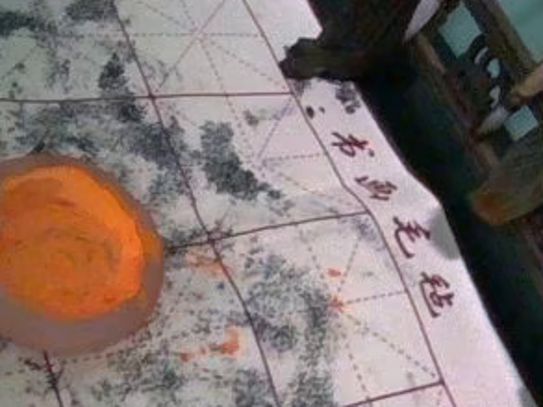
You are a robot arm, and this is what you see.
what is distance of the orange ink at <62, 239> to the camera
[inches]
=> The depth is 12.7 inches.
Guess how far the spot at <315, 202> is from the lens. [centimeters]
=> Maybe 41.7 centimeters.
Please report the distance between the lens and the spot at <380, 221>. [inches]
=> 16.6 inches from the camera.
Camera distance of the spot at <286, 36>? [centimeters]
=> 50.1 centimeters, roughly.
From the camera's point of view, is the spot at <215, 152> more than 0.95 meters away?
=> No
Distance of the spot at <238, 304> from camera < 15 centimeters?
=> No
